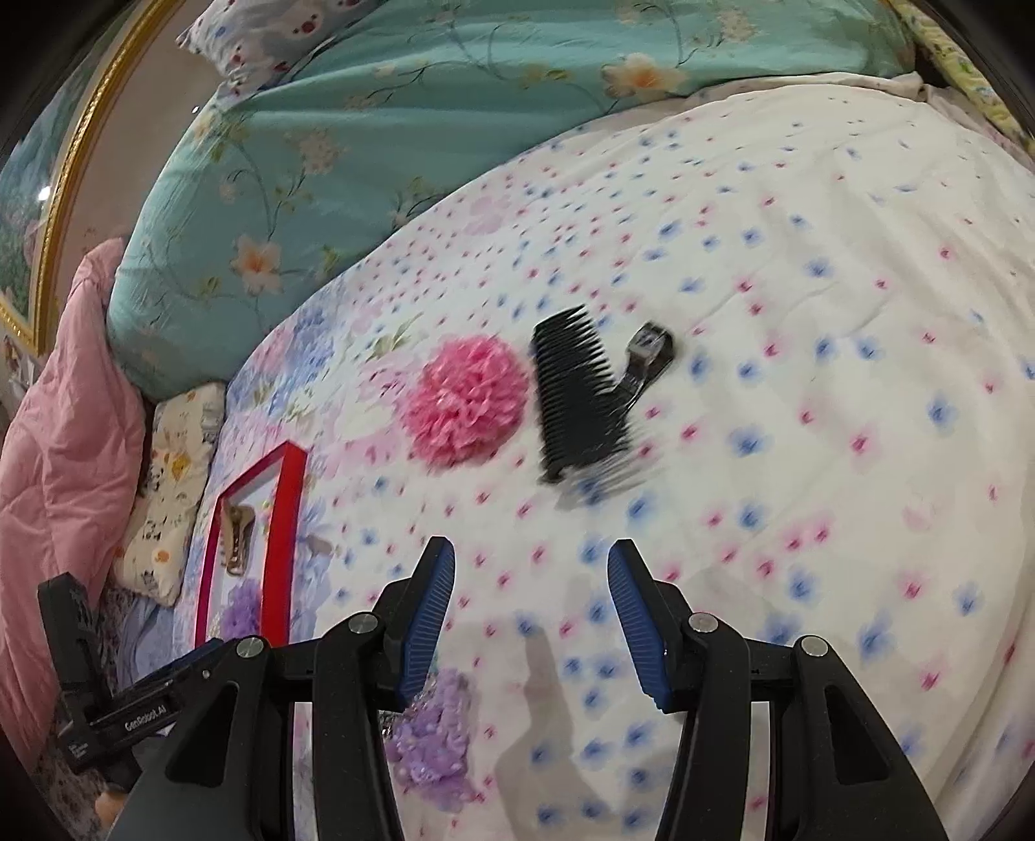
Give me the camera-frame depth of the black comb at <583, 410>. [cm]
About 21.0 cm.
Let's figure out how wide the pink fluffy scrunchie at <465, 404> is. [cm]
Somewhere near 9.3 cm.
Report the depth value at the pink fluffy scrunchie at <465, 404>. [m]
Its depth is about 0.238 m.
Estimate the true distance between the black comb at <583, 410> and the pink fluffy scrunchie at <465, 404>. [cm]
It comes to 7.3 cm.
